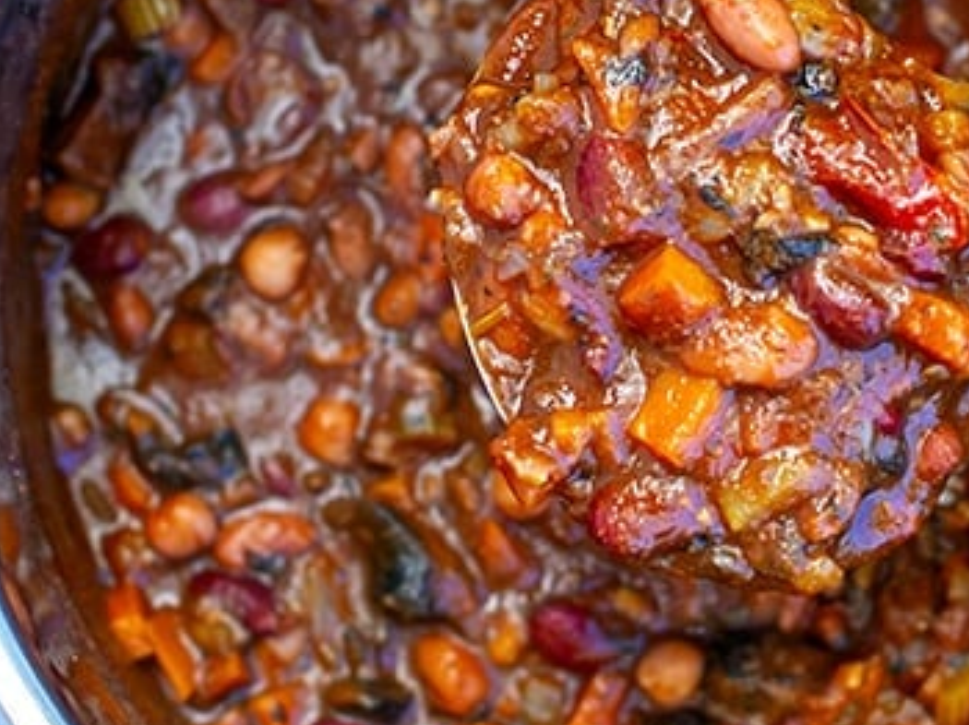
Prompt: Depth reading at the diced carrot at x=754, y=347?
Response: Looks like 509 millimetres.

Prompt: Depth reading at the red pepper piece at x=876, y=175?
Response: Looks like 513 millimetres.

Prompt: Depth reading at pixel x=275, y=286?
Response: Looks like 576 millimetres.

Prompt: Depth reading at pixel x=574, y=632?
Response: Looks like 576 millimetres.

